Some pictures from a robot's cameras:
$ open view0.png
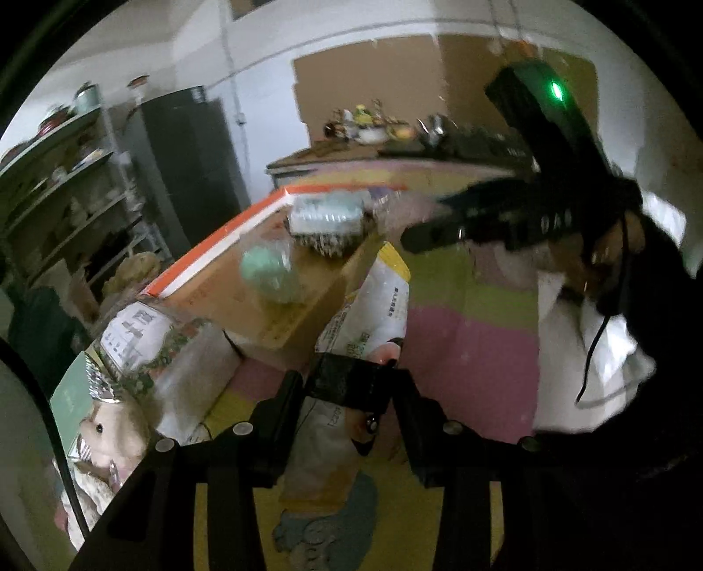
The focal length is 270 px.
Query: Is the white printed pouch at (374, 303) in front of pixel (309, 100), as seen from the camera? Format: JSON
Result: {"estimate": true}
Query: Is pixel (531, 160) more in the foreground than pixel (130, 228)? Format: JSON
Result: {"estimate": true}
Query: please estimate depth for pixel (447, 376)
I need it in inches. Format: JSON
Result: {"estimate_in": 6.4}
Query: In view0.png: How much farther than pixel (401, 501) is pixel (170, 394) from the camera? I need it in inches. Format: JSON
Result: {"estimate_in": 0.9}
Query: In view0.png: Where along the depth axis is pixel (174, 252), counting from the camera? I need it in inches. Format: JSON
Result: {"estimate_in": 71.7}
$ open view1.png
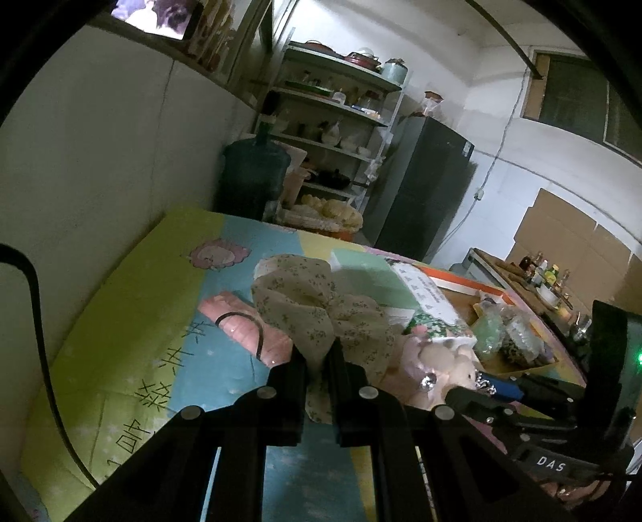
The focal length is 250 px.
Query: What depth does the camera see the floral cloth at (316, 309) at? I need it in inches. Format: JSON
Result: {"estimate_in": 4.3}
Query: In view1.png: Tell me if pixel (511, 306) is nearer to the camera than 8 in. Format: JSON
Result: {"estimate": false}
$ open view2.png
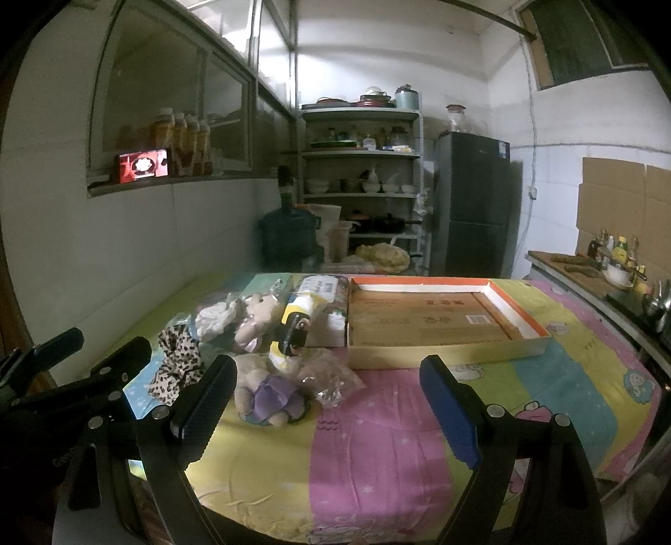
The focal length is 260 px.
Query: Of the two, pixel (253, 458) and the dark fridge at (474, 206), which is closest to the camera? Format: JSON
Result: {"estimate": "pixel (253, 458)"}
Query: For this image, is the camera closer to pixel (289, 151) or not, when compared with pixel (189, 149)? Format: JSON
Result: {"estimate": false}
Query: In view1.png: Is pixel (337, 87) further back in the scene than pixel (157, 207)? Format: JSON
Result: {"estimate": true}
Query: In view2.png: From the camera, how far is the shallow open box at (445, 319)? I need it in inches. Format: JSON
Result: {"estimate_in": 15.6}
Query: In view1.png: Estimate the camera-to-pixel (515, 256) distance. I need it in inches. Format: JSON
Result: {"estimate_in": 54.4}
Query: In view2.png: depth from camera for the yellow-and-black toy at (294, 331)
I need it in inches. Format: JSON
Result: {"estimate_in": 11.4}
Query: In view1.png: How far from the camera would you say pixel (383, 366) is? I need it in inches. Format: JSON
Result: {"estimate_in": 4.8}
